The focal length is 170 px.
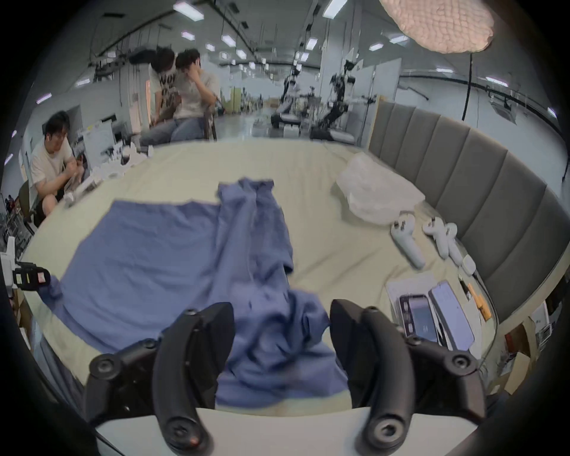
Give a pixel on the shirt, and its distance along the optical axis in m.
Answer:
(154, 256), 0.254 m

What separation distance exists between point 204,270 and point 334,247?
239mm

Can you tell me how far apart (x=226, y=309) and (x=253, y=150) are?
0.744 meters

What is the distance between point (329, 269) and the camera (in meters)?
0.277

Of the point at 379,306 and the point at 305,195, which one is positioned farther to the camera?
the point at 305,195

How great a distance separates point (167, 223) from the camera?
32.1cm

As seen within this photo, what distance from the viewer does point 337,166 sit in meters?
0.630

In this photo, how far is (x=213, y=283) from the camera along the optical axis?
0.236m

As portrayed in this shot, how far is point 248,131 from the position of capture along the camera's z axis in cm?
333.8

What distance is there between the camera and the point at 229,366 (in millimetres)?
150

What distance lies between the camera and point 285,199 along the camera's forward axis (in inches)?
16.50

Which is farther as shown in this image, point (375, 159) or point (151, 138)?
point (151, 138)

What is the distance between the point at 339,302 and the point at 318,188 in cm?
41.8

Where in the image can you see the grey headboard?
(463,172)

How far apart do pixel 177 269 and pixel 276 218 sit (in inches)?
8.53

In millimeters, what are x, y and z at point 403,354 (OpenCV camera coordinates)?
(49, 52, 45)

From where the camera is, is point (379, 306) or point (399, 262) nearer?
point (379, 306)

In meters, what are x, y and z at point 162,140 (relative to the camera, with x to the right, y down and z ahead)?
(-0.999, -0.719, 1.014)

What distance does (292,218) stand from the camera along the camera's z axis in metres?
0.368
